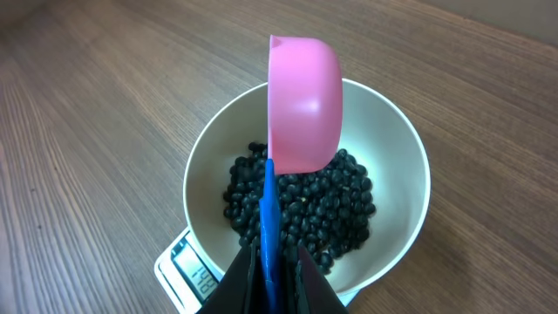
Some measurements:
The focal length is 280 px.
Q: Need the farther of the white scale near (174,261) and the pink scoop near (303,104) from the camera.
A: white scale
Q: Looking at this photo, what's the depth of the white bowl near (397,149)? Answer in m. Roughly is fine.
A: 0.21
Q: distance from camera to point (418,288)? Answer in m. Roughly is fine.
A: 0.23
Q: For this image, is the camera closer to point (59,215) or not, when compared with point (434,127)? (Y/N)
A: N
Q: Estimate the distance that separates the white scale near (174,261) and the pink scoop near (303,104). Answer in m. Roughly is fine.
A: 0.22
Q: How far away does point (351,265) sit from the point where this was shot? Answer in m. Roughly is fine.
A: 0.21
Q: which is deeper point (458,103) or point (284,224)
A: point (458,103)
